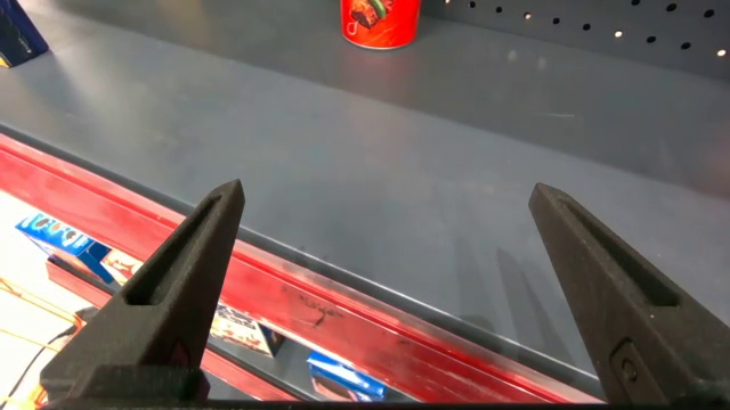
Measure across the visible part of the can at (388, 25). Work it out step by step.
Physical span ≈ 7.4 cm
Opposite edges: (342, 25), (416, 25)
Span in the image = 416 - 342 = 74 px
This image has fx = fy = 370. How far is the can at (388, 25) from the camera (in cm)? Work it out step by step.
Depth = focal length × physical span / span in the image = 370 × 7.4 / 74 = 37.0 cm
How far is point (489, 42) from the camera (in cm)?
38.2
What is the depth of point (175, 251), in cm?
8.7
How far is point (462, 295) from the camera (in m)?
0.19
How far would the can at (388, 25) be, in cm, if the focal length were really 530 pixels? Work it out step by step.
Depth = focal length × physical span / span in the image = 530 × 7.4 / 74 = 53.0 cm
